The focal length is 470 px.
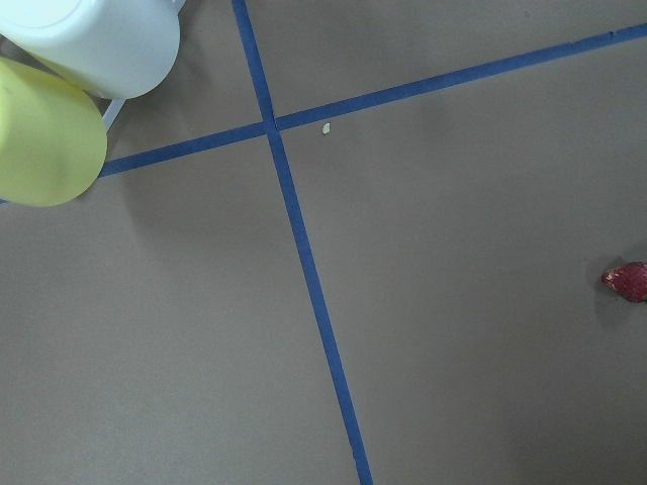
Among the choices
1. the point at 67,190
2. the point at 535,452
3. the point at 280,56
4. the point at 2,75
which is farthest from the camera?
the point at 535,452

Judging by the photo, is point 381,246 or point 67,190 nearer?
point 67,190

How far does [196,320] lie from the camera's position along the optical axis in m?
0.348

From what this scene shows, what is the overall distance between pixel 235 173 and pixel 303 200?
0.054 meters

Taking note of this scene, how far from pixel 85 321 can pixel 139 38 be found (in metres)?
0.214

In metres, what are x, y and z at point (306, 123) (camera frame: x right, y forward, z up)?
(-0.013, 0.344, 0.089)

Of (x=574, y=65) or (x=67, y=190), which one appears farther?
(x=574, y=65)

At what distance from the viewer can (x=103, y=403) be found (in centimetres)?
34.9

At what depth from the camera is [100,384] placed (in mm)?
348

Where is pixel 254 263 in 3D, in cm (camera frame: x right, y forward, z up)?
(-5.2, 34.8, -1.3)

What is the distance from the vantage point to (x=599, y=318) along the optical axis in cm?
36.0

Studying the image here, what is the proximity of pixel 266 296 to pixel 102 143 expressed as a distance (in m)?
0.152

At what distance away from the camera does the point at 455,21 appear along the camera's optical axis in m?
0.344

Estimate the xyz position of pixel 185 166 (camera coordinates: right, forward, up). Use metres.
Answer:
(-0.101, 0.342, 0.058)

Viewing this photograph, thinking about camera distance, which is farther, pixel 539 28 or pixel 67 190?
pixel 539 28

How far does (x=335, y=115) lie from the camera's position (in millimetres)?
344

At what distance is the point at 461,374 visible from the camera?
0.358m

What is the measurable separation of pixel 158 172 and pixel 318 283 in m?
0.142

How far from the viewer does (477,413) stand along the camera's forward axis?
1.181ft

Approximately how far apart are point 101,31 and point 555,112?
0.306 metres

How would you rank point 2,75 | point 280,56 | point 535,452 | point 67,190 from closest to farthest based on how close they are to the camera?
point 2,75
point 67,190
point 280,56
point 535,452

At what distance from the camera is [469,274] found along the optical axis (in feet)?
1.161

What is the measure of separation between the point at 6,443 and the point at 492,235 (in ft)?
1.294
